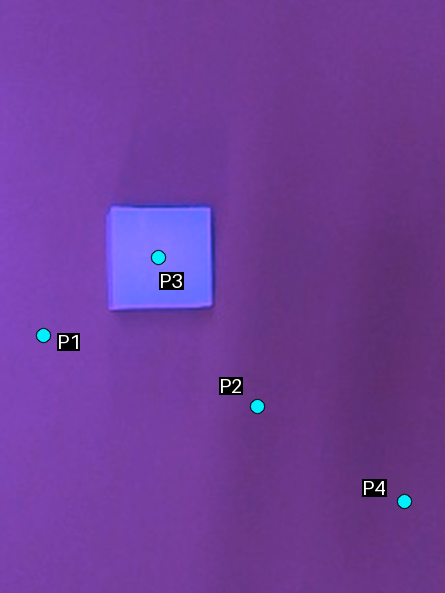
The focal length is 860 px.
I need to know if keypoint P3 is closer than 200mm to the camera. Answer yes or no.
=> No.
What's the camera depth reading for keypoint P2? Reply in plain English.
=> 586mm, roughly.
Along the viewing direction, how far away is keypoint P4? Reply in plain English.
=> Its depth is about 605mm.
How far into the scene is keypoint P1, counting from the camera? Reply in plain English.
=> 559mm, roughly.
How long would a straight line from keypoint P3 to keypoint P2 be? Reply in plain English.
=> Straight line: 133mm.
